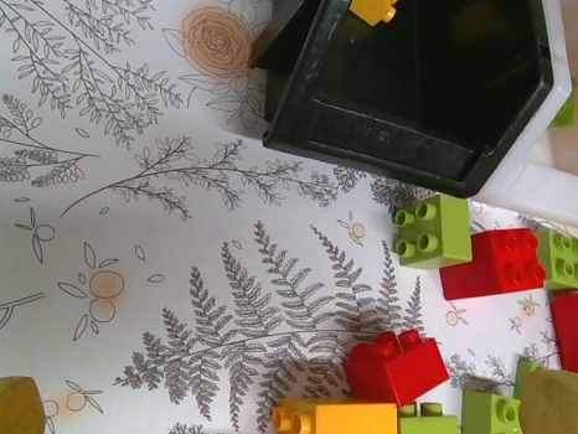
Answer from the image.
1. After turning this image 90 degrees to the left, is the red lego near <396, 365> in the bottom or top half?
top
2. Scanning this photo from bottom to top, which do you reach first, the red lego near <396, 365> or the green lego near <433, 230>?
the red lego
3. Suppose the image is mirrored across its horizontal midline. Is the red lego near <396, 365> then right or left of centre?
right
